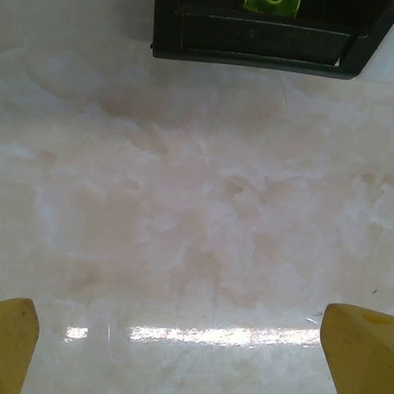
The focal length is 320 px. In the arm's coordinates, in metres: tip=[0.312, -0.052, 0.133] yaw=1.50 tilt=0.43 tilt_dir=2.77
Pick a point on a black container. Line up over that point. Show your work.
Black container: pixel (248, 37)
Where the gripper would land: (155, 242)
Offset right in the picture ≈ 0.047 m
Offset up in the picture ≈ 0.116 m
Picture right, in the arm's axes = (cos(yaw), sin(yaw)) = (cos(1.50), sin(1.50)) = (0.071, 0.997)
Picture up, in the arm's axes = (-sin(yaw), cos(yaw)) = (-0.997, 0.071)
Move = offset right × picture right + offset up × picture up = 0.047 × (0.071, 0.997) + 0.116 × (-0.997, 0.071) = (-0.112, 0.055) m
Goal = tip + move = (0.312, -0.052) + (-0.112, 0.055) = (0.200, 0.003) m
Length of the move = √((-0.112)² + 0.055²) = 0.125 m
Lined up before the move (within 0.02 m)? 0.125 ≥ 0.02, so no
